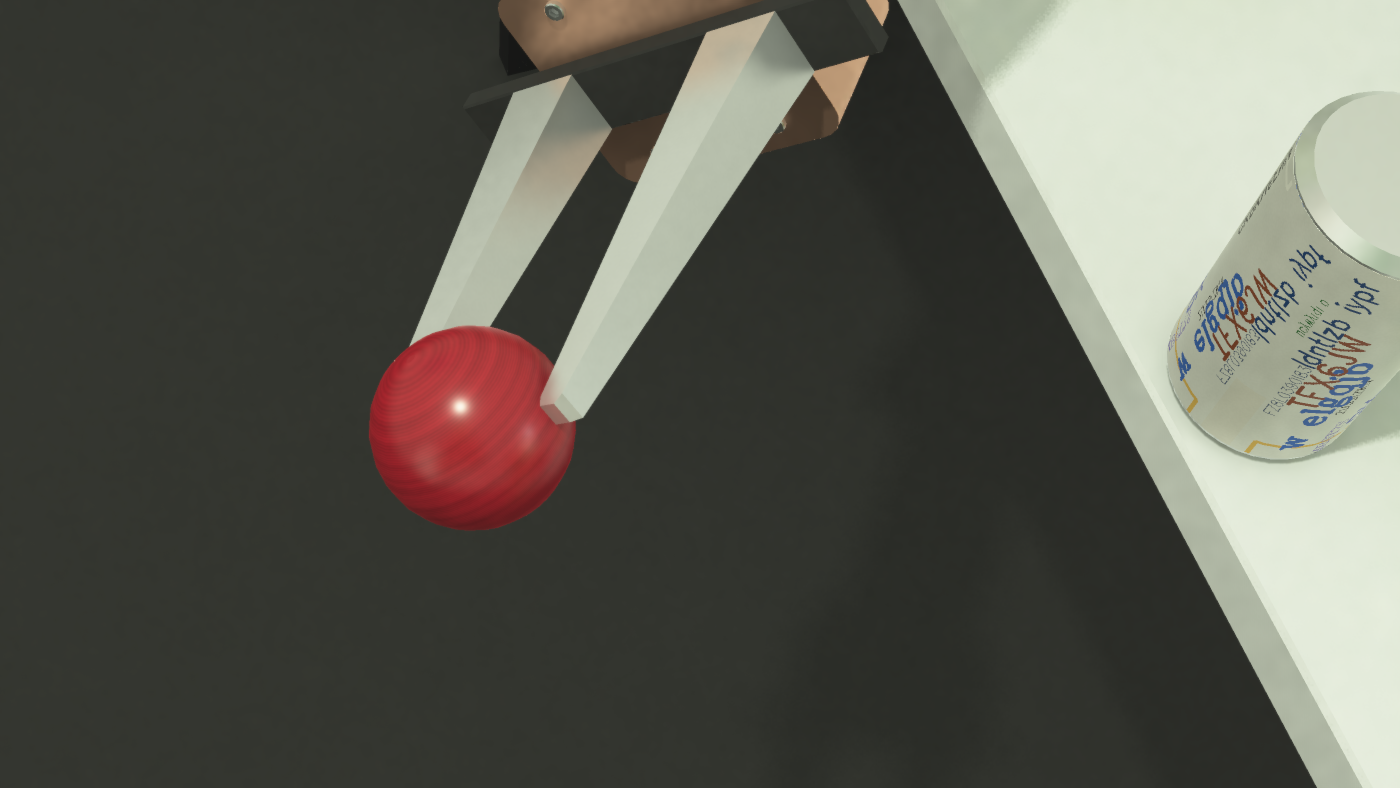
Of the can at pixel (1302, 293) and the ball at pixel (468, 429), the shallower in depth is the ball.
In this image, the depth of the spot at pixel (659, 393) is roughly 130 cm.
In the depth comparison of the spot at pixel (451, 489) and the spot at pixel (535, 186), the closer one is the spot at pixel (451, 489).
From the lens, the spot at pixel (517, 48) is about 139 cm away.
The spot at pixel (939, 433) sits 131 cm from the camera.
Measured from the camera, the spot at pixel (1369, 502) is 63 cm away.
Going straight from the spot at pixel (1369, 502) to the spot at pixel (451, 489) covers 39 cm.
